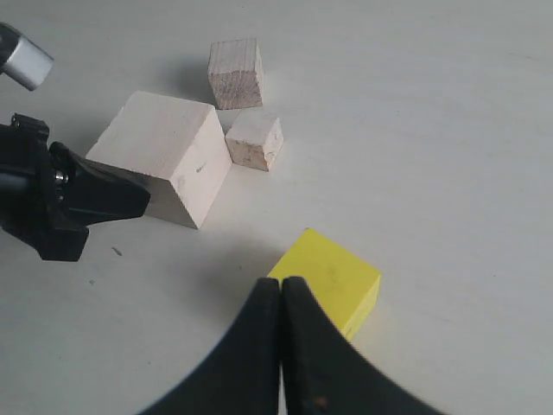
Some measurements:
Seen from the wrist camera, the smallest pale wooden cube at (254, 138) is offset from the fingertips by 17 millimeters to the left.
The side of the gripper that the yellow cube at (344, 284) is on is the right.
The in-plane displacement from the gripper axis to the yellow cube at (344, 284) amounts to 45 millimeters to the right and 79 millimeters down.
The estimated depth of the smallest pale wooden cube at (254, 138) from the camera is 382 millimeters.
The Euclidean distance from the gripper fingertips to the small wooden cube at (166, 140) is 250 millimeters.
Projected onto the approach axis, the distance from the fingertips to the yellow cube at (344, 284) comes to 135 millimeters.
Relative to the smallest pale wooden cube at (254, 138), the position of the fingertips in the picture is lower.
